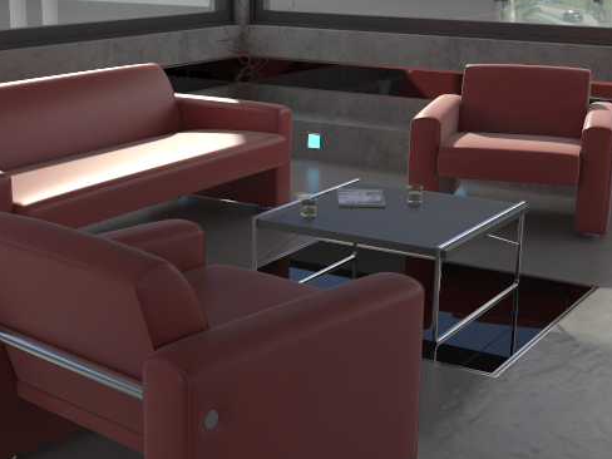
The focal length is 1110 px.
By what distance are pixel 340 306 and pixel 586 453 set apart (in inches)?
46.5

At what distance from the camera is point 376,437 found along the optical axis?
11.1 feet

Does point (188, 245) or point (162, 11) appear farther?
point (162, 11)

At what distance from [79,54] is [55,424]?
14.2 feet

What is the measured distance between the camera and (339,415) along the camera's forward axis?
322 cm

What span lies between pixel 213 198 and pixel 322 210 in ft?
7.04

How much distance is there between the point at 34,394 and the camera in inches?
138

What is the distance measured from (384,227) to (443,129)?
179cm

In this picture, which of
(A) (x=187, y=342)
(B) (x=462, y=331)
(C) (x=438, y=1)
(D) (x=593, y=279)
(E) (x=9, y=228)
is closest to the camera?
(A) (x=187, y=342)

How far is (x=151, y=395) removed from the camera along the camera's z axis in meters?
2.82

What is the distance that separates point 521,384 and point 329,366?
1.48 meters

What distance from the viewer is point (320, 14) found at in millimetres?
8976

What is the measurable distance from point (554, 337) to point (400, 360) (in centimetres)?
169

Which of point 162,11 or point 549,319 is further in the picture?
point 162,11

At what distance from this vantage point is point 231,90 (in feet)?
30.3

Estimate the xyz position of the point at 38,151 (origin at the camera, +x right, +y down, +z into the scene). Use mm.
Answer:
(-1474, -431, 6094)

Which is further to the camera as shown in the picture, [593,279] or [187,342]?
[593,279]

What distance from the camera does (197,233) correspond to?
4.07m

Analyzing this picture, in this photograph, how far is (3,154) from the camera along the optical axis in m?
5.88

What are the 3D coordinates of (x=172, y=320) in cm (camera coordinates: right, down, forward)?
(-35, 24, 290)

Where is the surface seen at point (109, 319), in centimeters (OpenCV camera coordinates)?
(-53, 24, 296)

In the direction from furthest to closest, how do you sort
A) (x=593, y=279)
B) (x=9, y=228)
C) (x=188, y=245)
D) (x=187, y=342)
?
(x=593, y=279), (x=188, y=245), (x=9, y=228), (x=187, y=342)

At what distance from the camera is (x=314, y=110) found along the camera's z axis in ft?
29.6
